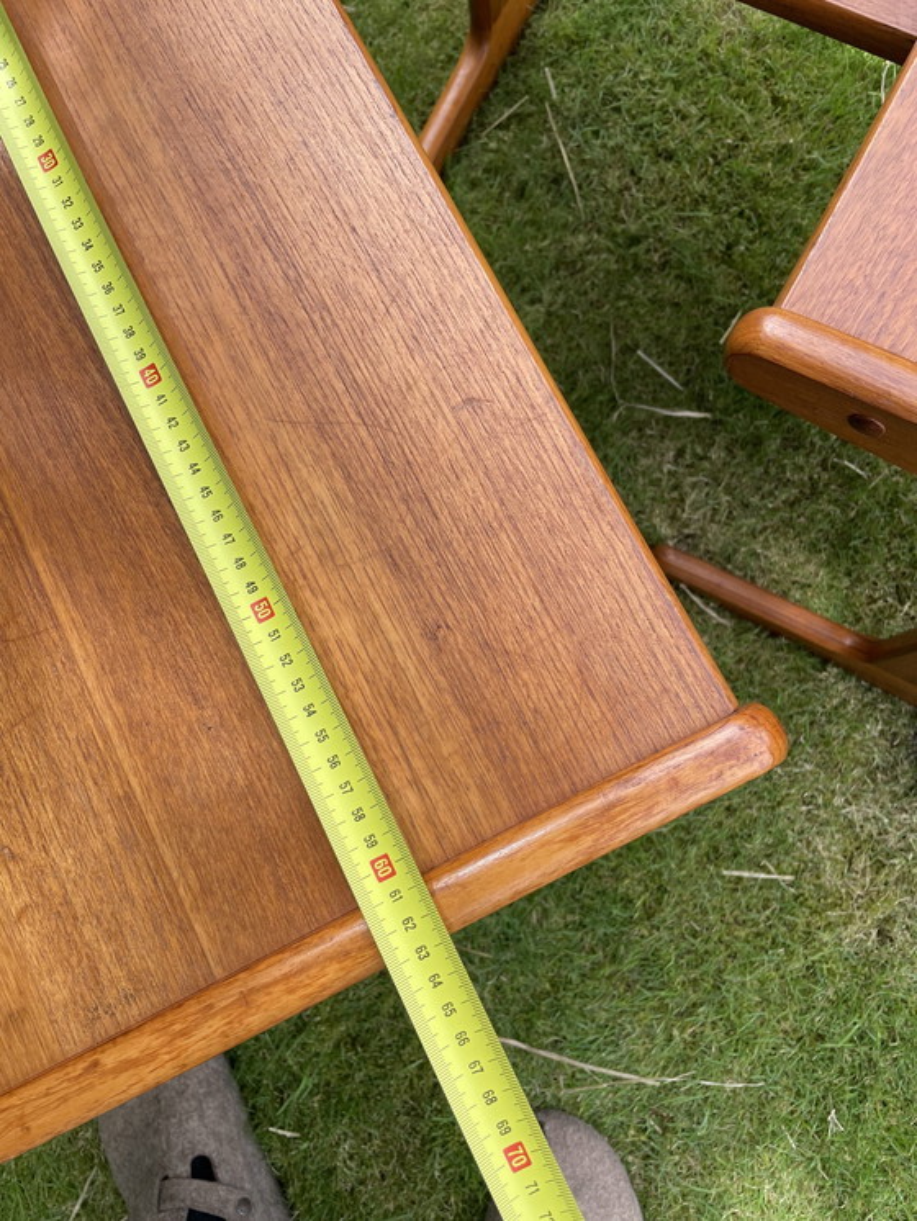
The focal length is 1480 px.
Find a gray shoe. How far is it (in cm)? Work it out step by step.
Position in the image: (190, 1153)
Endpoints: (108, 1112), (289, 1213)
Span in pixels = sqrt((289 - 108)^2 + (1213 - 1112)^2) = 207 px
Physical span ≈ 12.5 cm
Depth = focal length * physical span / span in pixels = 1480 * 12.5 / 207 = 89.4 cm
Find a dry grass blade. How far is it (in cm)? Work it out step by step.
Position in the image: (590, 1066)
Endpoints: (500, 1040), (683, 1079)
Span in pixels = sqrt((683 - 500)^2 + (1079 - 1040)^2) = 187 px
Physical span ≈ 11.4 cm
Depth = focal length * physical span / span in pixels = 1480 * 11.4 / 187 = 90.2 cm
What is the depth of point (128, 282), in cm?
60.9
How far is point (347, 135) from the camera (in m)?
0.610
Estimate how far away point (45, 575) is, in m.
0.605
